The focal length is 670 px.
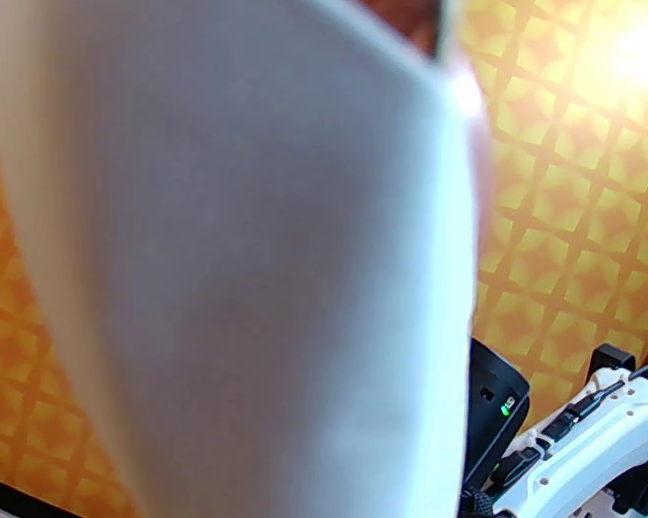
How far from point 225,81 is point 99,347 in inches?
0.84

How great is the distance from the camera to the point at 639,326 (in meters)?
0.74

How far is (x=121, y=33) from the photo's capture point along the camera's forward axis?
0.04m

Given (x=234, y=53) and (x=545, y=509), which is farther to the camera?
(x=545, y=509)

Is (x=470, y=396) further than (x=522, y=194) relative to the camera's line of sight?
No

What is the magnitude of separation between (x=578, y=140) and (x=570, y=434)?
0.43 metres

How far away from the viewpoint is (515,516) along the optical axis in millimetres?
309

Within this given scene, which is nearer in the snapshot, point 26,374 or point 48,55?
point 48,55

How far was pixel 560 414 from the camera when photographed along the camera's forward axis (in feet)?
1.26

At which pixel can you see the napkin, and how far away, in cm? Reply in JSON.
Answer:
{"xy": [236, 221], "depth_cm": 4.3}

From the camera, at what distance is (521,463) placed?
342mm

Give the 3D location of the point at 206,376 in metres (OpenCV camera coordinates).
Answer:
(-0.008, 0.008, 0.046)

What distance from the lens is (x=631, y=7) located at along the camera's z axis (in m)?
0.68

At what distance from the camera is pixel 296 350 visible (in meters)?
0.04

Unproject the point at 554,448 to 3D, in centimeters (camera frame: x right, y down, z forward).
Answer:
(13.3, 11.0, 35.7)

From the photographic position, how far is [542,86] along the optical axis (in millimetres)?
694

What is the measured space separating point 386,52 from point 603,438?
387mm

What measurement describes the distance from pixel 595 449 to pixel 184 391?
1.227 feet
